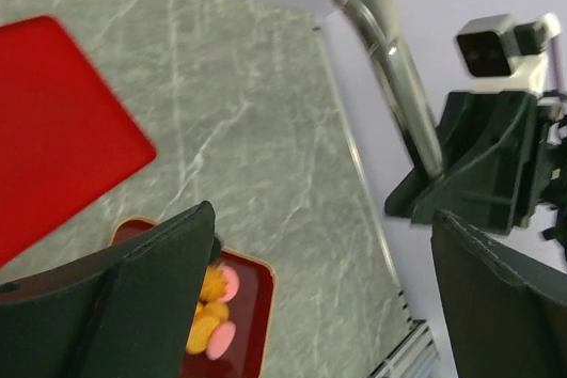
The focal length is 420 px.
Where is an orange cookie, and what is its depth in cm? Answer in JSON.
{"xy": [205, 324], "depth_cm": 49.4}
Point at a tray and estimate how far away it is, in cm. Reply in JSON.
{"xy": [236, 372], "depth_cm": 53.9}
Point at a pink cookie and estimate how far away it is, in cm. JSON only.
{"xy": [222, 336], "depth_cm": 51.3}
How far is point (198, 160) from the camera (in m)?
0.58
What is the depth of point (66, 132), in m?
0.46
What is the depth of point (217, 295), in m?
0.52
